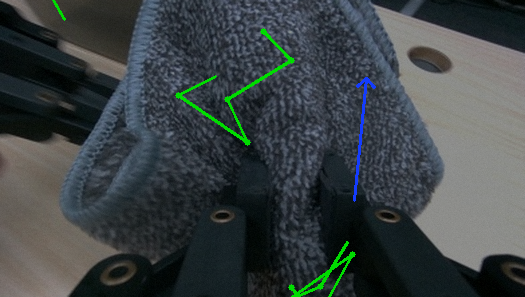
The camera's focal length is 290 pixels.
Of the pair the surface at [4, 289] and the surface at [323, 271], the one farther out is the surface at [4, 289].
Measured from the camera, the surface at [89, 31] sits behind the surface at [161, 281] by 0.237 m.
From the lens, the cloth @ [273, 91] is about 0.091 m away.
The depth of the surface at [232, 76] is 0.092 m.
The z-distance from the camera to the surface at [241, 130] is 0.095 m.
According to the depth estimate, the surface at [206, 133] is 0.094 m from the camera.
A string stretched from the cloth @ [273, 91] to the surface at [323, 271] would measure 0.055 m.
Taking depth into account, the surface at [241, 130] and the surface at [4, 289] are 0.191 m apart.
